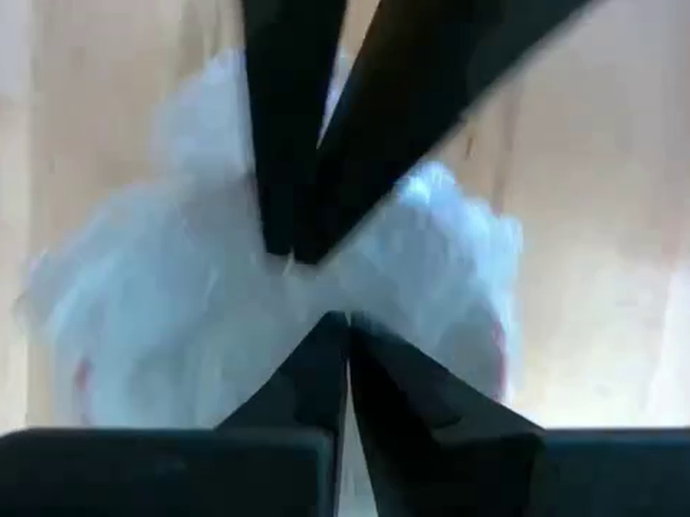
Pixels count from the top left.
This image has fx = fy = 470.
Input: Identify the one closer to the camera: the surface at (x=25, y=65) or the surface at (x=101, y=461).
Output: surface at (x=101, y=461)
Input: Which of these is closer to the viewer: the surface at (x=53, y=443) or the surface at (x=535, y=389)?
Output: surface at (x=53, y=443)
Input: Is the surface at (x=627, y=272) at a shallower depth than the surface at (x=140, y=49)? Return a boolean.
Output: False
Input: What's the distance to the surface at (x=654, y=134) from the camera position in mm? A rough figure will do.
Output: 198
Input: how far away is the surface at (x=627, y=272) from the surface at (x=140, y=49)
Answer in mm. A rough figure will do.
Output: 216
Input: Estimate the distance that separates the surface at (x=101, y=461) and the surface at (x=535, y=389). Answer in mm. A rough figure will do.
Output: 209
